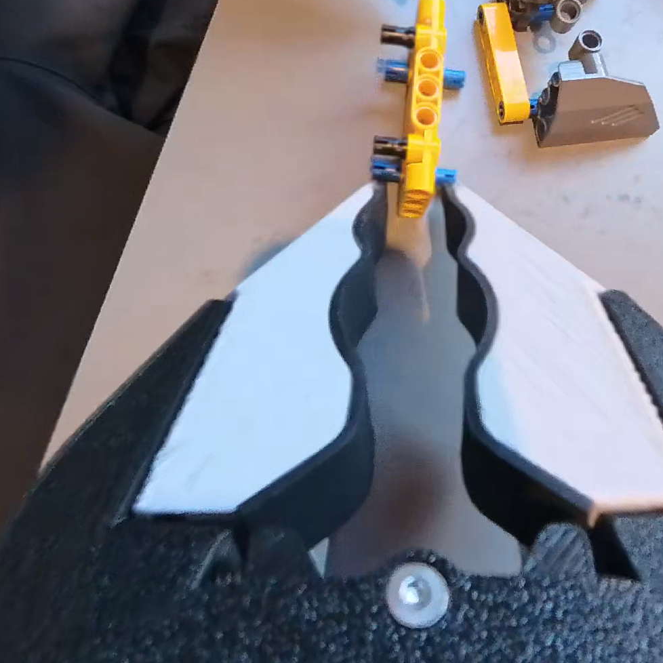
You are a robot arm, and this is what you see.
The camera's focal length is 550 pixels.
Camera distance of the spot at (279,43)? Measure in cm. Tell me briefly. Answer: The distance from the camera to the spot at (279,43) is 15.8 cm.
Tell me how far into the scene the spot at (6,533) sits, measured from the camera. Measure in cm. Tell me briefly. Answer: The z-distance from the camera to the spot at (6,533) is 7.2 cm.
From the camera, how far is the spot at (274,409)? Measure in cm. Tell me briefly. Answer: The spot at (274,409) is at a depth of 8.0 cm.
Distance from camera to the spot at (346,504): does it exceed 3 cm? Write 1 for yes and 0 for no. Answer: 1
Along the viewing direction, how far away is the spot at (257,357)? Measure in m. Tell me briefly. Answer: From the lens, the spot at (257,357) is about 0.088 m away.
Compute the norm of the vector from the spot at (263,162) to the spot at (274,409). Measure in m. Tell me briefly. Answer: Going straight from the spot at (263,162) to the spot at (274,409) covers 0.096 m.
